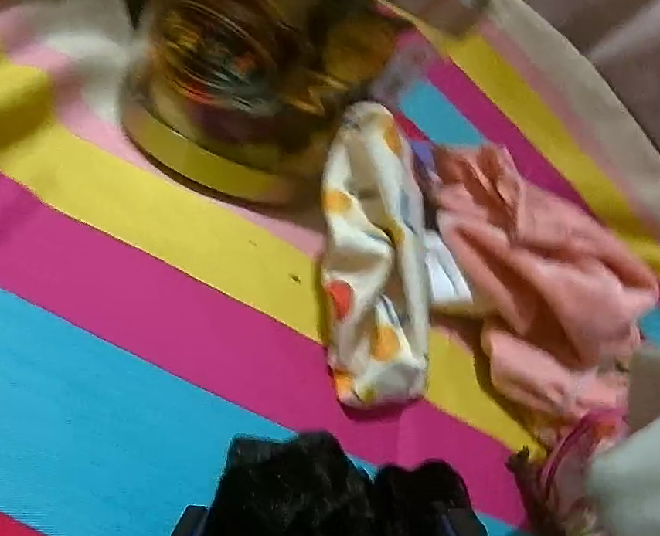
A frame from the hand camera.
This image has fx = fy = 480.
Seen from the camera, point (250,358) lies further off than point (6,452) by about 7 cm.
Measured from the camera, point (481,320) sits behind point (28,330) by 13 cm.
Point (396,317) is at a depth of 17 cm.
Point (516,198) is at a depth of 21 cm.
